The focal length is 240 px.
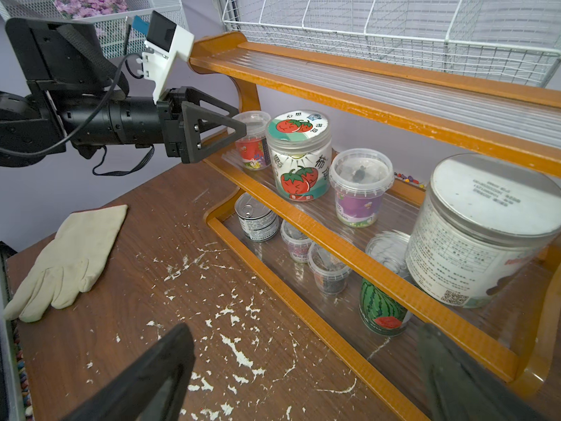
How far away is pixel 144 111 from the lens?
290 millimetres

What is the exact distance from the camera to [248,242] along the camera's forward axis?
48.7 cm

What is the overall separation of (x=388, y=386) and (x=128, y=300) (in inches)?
16.99

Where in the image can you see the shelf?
[364, 95]

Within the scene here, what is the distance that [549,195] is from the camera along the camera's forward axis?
0.478ft

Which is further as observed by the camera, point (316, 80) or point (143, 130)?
point (143, 130)

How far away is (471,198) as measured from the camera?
0.156 meters

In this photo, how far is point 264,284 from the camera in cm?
42.1

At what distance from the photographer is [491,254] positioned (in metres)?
0.150

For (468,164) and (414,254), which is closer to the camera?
(468,164)

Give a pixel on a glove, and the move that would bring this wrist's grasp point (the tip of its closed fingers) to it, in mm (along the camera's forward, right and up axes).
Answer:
(70, 255), offset (424, -429, -35)

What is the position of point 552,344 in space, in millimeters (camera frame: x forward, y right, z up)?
(154, 197, -91)

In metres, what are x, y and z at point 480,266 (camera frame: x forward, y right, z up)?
(0.160, 0.146, -0.038)

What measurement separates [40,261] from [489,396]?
2.293 ft

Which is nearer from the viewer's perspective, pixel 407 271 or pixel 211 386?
pixel 407 271

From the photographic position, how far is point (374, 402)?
0.288 metres

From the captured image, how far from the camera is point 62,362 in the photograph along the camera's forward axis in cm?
39.4

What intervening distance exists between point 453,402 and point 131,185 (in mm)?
816

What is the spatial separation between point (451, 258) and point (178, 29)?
33.9cm

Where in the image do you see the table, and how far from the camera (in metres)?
(138, 225), 0.572 metres
